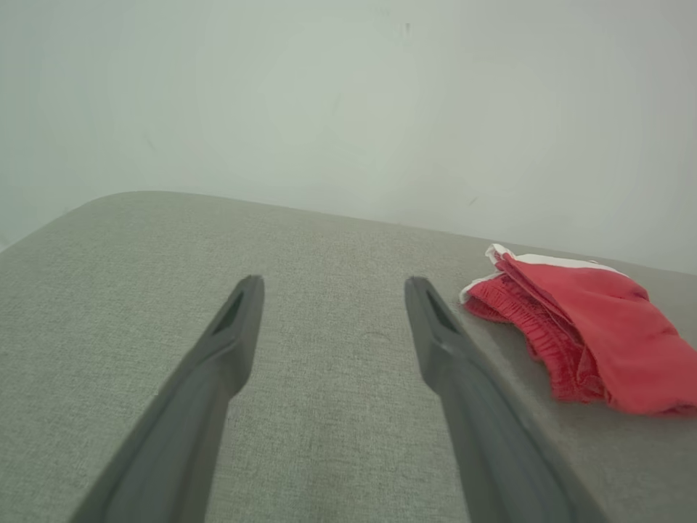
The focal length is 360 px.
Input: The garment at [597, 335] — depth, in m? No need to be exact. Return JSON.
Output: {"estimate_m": 0.24}
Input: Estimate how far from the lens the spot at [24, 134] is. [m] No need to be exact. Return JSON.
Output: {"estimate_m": 0.59}
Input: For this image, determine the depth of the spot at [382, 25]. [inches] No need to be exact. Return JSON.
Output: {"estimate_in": 21}
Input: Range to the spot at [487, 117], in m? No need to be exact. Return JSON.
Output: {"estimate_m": 0.60}
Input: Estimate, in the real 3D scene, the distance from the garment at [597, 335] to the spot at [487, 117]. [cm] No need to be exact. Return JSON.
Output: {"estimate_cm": 46}
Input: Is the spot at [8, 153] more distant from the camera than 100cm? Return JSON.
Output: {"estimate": false}
